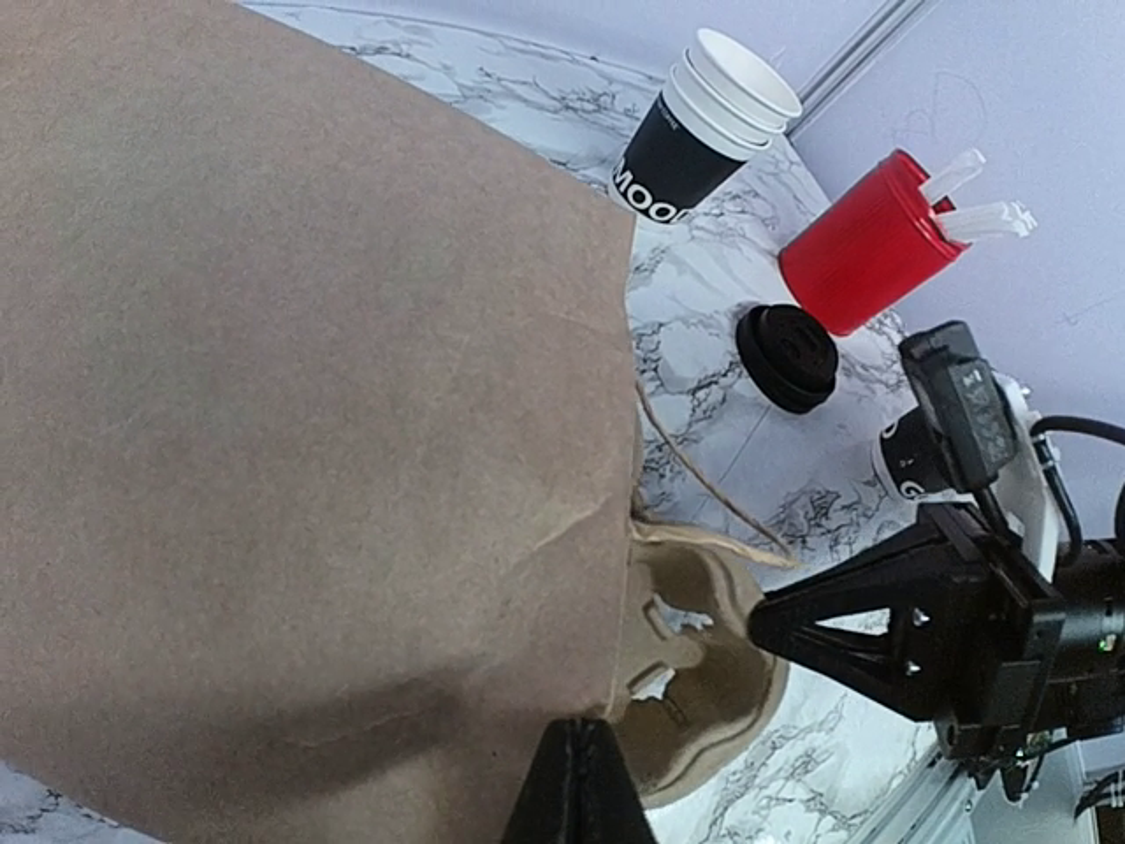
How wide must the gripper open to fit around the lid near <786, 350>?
9 centimetres
